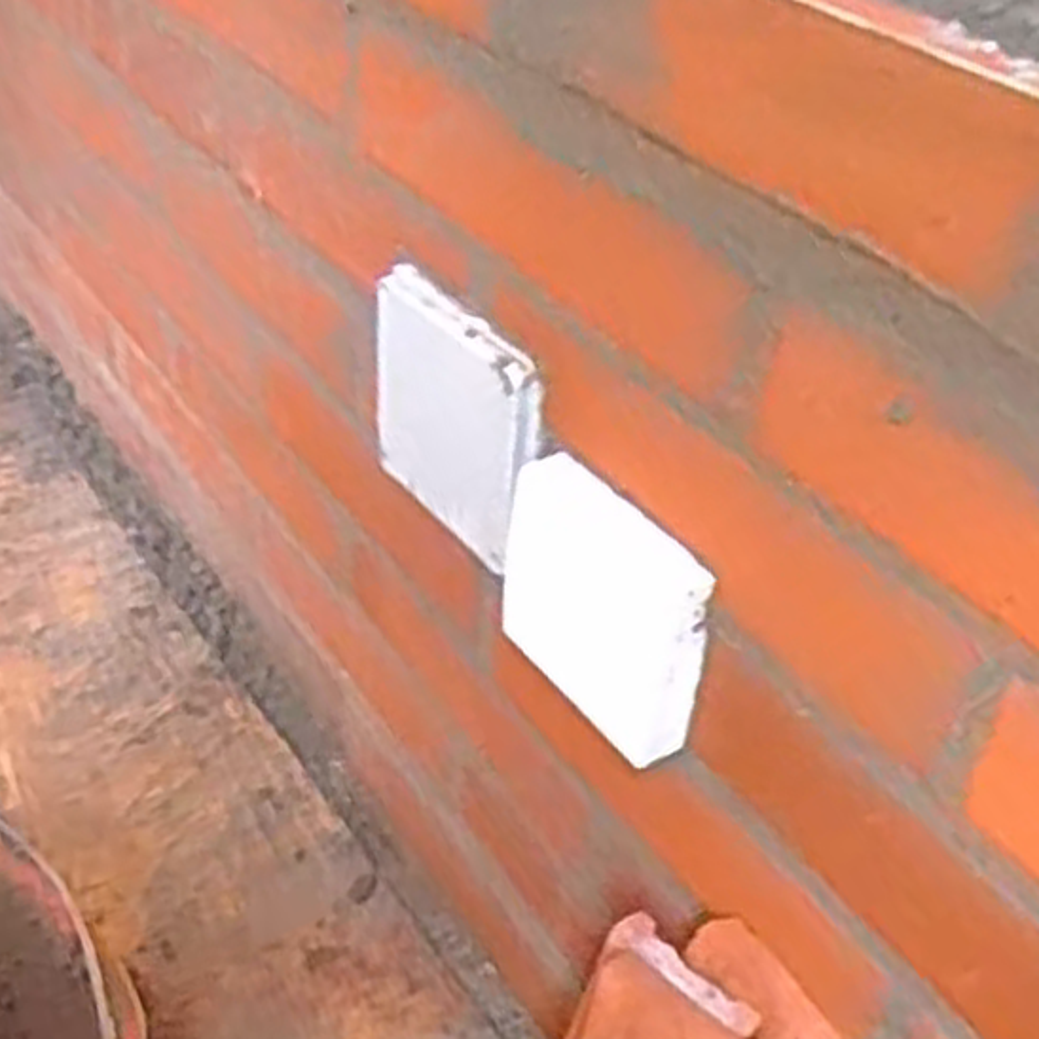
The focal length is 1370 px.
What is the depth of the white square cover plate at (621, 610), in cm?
50.2
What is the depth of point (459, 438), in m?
0.560
